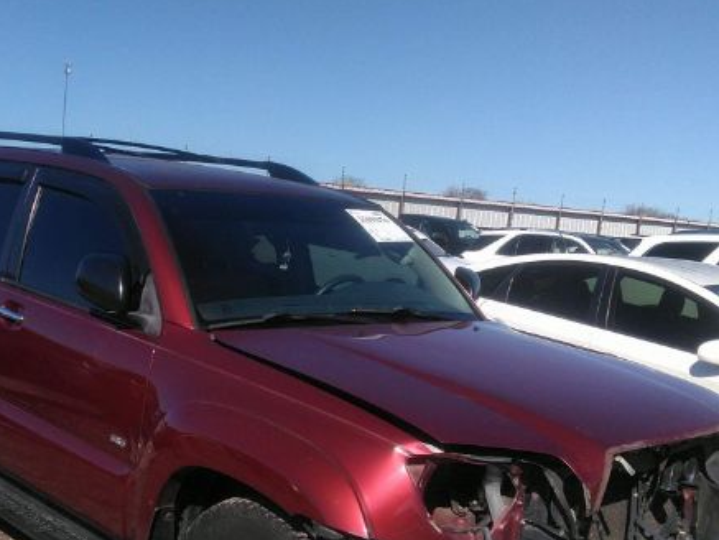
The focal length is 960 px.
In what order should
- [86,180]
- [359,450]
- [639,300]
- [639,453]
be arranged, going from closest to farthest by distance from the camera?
[359,450] < [639,453] < [86,180] < [639,300]

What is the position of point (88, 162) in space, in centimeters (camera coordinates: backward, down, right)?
(-400, -46, -114)

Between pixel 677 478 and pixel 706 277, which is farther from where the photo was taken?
pixel 706 277

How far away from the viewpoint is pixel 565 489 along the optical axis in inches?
111

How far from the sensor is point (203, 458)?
293 cm

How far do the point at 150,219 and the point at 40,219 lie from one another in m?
0.70

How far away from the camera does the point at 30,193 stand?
163 inches

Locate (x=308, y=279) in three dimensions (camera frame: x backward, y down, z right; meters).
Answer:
(-3.88, 0.04, -0.21)

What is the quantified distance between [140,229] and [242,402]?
1.01m

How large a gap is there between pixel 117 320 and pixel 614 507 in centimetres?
181

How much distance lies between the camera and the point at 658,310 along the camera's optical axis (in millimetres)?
6876

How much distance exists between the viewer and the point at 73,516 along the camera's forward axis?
3619 millimetres

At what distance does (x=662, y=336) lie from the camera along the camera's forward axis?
6789mm

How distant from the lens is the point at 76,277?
3452 mm

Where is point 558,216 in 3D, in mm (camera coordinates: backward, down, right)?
(-37995, -1975, 7514)

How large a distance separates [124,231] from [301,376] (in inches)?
45.4

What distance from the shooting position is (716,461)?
11.0 ft

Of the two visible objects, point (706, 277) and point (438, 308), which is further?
point (706, 277)

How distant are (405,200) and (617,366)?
1236 inches

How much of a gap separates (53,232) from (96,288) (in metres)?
0.76

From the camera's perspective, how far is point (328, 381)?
114 inches

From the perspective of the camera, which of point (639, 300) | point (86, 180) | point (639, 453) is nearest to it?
point (639, 453)
